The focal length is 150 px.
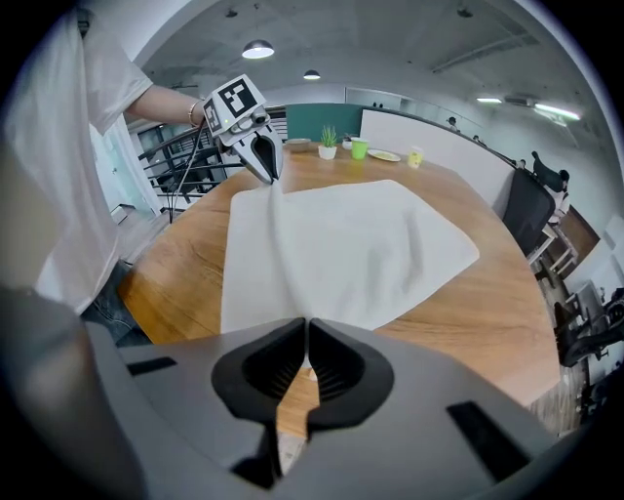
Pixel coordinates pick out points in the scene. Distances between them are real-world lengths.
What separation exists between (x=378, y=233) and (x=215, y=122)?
13.02 inches

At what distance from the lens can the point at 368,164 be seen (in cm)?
49.1

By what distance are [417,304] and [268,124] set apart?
15.31 inches

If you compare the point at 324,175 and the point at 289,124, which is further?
the point at 289,124

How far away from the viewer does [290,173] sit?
0.43m

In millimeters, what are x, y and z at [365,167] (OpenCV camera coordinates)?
(194, -281, 466)

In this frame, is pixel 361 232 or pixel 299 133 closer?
pixel 361 232

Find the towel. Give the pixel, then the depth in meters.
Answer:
(331, 243), 0.226 meters

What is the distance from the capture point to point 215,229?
26.2 cm

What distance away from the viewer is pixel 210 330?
14.4 cm

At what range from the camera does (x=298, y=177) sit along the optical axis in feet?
1.33

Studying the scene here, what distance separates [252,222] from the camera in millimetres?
265

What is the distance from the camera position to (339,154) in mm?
566

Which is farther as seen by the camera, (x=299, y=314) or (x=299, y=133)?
(x=299, y=133)

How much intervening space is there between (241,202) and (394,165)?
0.58 m

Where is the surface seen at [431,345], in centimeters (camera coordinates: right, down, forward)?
(14.3, 11.6, 12.4)

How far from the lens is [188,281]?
0.19 meters

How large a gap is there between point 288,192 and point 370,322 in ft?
1.04
